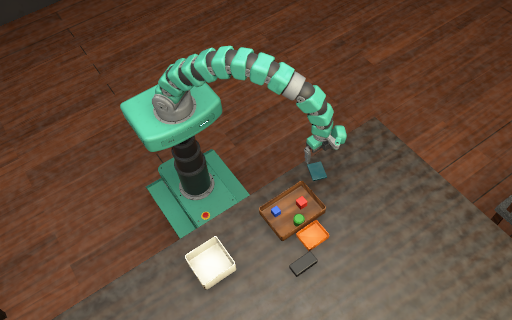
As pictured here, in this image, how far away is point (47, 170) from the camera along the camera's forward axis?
117.51 inches

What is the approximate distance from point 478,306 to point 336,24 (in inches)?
100.28

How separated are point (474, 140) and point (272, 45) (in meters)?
1.577

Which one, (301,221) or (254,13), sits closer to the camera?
(301,221)

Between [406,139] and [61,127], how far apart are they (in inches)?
90.87

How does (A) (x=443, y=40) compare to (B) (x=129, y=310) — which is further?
(A) (x=443, y=40)

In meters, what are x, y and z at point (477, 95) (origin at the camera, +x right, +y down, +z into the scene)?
(1.496, -0.436, 3.132)

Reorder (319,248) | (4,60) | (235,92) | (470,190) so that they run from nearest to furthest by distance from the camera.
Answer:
(319,248), (470,190), (235,92), (4,60)

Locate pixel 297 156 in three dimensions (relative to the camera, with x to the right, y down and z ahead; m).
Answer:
(0.263, -0.022, 2.935)

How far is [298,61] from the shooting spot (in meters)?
3.412

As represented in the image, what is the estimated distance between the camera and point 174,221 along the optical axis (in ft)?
8.456

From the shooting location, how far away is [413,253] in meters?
1.736

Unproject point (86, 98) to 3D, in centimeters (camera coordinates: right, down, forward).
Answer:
(-121.4, -44.1, 332.3)

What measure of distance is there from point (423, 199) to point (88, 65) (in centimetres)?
269.7

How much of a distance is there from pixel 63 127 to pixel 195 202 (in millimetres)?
1279

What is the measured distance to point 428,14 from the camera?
11.882 feet

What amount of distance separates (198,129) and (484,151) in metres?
1.880

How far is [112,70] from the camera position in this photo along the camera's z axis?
11.385 feet

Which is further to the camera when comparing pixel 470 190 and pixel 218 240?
pixel 470 190

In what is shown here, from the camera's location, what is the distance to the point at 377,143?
6.655 feet

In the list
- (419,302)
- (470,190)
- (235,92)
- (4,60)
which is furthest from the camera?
(4,60)

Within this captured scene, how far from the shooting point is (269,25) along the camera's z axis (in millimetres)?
3655

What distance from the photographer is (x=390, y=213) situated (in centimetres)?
183.4
